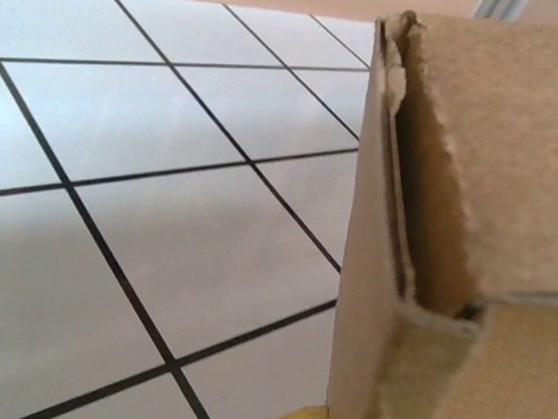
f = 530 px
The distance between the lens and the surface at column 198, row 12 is 43.1 cm.
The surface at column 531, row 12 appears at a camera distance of 70.9 cm.
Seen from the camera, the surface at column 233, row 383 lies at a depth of 19.4 cm.
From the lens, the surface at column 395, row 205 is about 5.7 cm away.
